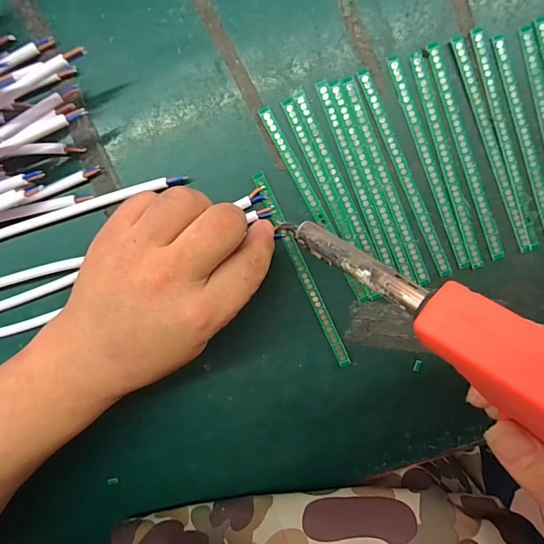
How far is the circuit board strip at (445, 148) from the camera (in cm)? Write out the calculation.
Opposite edges: (414, 54), (478, 268)
Actual size ≈ 13.5 cm
Apparent size = √((478 − 414)² + (268 − 54)²) = 223 px
Focal length ≈ 400 px
Distance = focal length × actual size ÷ apparent size = 400 × 13.5 ÷ 223 = 24.2 cm
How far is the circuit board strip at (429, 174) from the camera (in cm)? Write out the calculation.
Opposite edges: (392, 57), (465, 268)
Actual size ≈ 13.6 cm
Apparent size = √((465 − 392)² + (268 − 57)²) = 223 px
Distance = focal length × actual size ÷ apparent size = 400 × 13.6 ÷ 223 = 24.4 cm
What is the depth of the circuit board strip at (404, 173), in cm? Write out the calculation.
Opposite edges: (361, 72), (447, 276)
Actual size ≈ 13.6 cm
Apparent size = √((447 − 361)² + (276 − 72)²) = 221 px
Distance = focal length × actual size ÷ apparent size = 400 × 13.6 ÷ 221 = 24.6 cm
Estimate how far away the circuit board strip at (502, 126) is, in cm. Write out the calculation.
Opposite edges: (475, 31), (533, 246)
Actual size ≈ 13.4 cm
Apparent size = √((533 − 475)² + (246 − 31)²) = 223 px
Distance = focal length × actual size ÷ apparent size = 400 × 13.4 ÷ 223 = 24.0 cm
